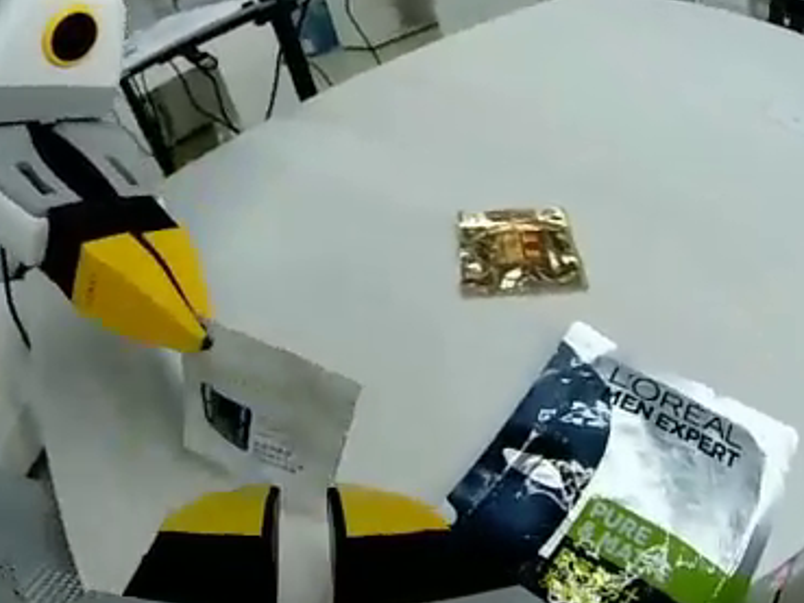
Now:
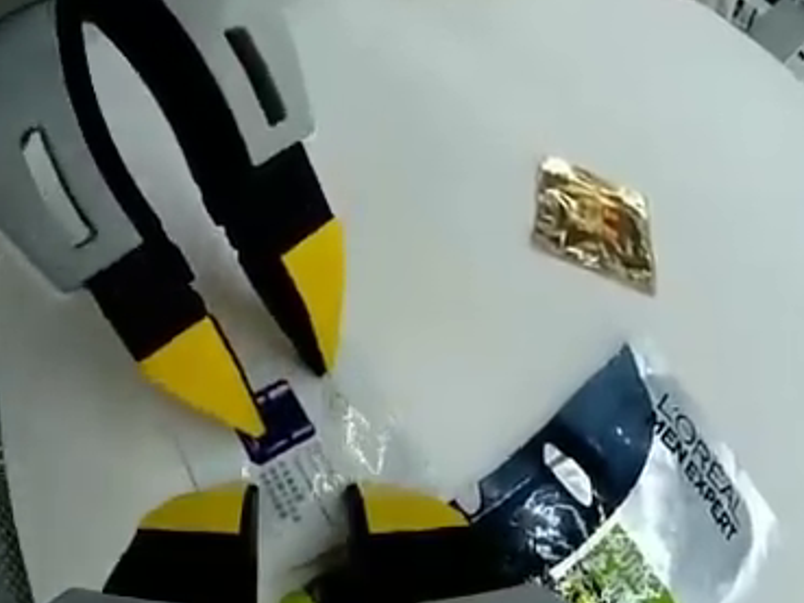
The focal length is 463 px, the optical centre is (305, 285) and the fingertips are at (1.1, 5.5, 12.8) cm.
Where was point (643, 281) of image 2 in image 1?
[573, 282]
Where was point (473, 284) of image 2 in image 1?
[416, 344]
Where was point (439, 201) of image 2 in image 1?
[375, 288]
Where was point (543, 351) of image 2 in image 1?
[487, 376]
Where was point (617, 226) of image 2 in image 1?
[538, 245]
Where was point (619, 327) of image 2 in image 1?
[557, 330]
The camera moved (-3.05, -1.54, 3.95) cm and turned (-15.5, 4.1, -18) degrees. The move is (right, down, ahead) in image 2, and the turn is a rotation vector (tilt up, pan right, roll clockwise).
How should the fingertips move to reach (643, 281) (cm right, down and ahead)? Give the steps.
Same point in image 1: (573, 282)
Lens distortion: too large to triangulate
Depth by eye ≈ 16.2 cm
Right of the camera ≈ 14.7 cm
Down from the camera ≈ -0.2 cm
Offset = (right, down, depth) - fingertips = (14.7, -0.2, 16.2) - (1.1, 5.5, 12.8) = (13.6, -5.7, 3.4) cm
If I closed now, would that point be between the fingertips? no
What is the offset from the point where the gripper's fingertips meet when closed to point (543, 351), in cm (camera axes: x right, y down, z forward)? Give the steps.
Same point in image 1: (487, 376)
Lens distortion: too large to triangulate
Depth by eye ≈ 14.7 cm
Right of the camera ≈ 8.4 cm
Down from the camera ≈ 2.3 cm
Offset = (right, down, depth) - fingertips = (8.4, 2.3, 14.7) - (1.1, 5.5, 12.8) = (7.3, -3.2, 1.9) cm
If I closed now, would that point be between the fingertips? no
